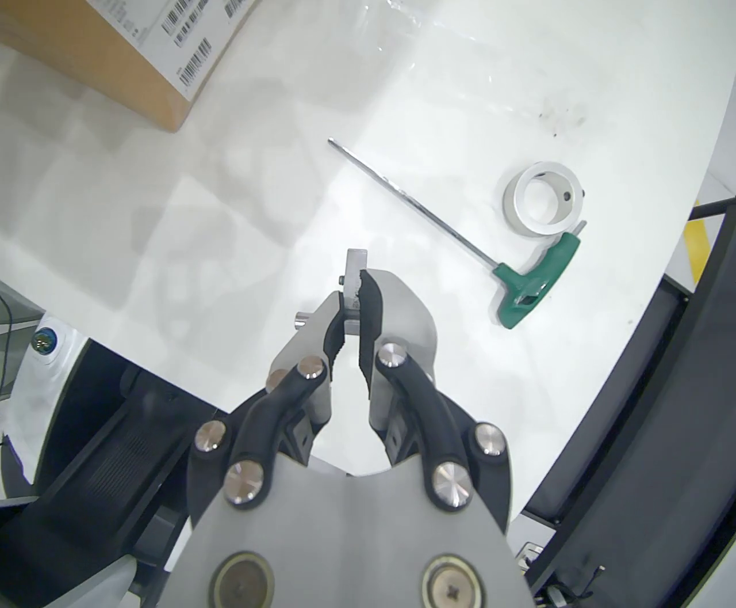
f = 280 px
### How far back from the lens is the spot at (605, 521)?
Roughly 0.416 meters from the viewpoint.

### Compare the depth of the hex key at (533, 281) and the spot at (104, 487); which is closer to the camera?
The closer one is the hex key at (533, 281).

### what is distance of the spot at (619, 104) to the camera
Roughly 0.185 meters.

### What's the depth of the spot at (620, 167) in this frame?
Depth: 0.189 meters.

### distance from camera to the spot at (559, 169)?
0.177 meters or so.

